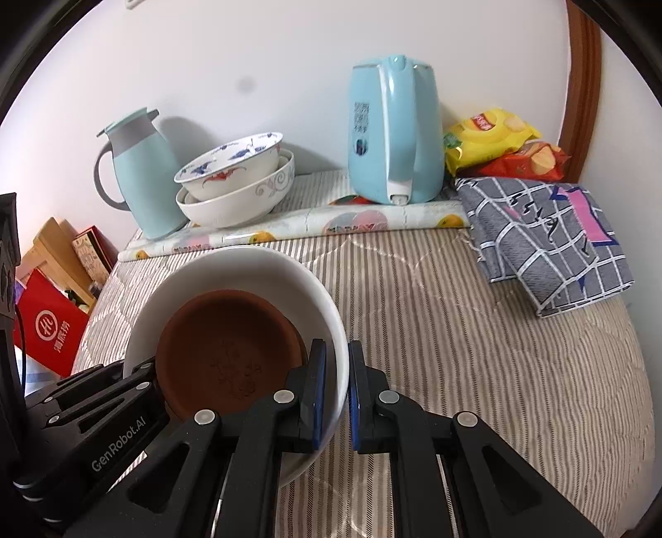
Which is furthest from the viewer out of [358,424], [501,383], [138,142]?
[138,142]

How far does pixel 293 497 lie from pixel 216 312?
0.544 feet

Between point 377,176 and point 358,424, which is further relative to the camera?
point 377,176

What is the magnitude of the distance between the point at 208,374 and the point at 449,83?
51.0cm

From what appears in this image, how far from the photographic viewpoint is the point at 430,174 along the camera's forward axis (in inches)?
11.98

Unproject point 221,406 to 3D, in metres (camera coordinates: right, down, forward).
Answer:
(-0.056, 0.060, 0.104)

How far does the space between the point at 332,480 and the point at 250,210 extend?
316 mm

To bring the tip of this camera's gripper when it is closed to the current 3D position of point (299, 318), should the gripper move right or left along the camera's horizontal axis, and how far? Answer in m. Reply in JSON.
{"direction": "left", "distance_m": 0.020}

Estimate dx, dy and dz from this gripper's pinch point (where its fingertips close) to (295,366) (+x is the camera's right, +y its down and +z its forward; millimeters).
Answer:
(-19, 1, -21)

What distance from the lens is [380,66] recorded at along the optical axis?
195mm

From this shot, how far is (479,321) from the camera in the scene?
8.99 inches

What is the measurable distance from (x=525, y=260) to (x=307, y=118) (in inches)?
15.52

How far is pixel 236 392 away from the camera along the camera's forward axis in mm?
112

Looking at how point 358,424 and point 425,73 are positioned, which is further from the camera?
point 425,73

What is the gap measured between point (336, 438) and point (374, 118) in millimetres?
337

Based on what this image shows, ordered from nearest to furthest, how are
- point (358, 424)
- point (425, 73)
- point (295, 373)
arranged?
point (358, 424), point (295, 373), point (425, 73)

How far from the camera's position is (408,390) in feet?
0.65

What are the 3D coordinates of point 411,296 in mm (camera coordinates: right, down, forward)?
(79, 14, 258)

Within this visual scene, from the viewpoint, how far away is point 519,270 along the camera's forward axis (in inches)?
8.17

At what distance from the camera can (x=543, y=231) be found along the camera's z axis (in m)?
0.23

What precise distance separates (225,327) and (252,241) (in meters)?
0.23

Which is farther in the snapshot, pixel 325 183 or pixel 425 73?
pixel 325 183

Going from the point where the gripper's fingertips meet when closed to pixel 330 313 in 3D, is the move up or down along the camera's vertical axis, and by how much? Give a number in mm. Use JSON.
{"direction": "up", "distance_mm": 24}

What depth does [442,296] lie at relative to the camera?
25.3 cm

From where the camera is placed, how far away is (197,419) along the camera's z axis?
6.2cm

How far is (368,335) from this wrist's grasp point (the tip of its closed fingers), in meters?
0.11

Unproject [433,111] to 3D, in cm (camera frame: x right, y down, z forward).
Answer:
(12.4, -21.8, 25.5)
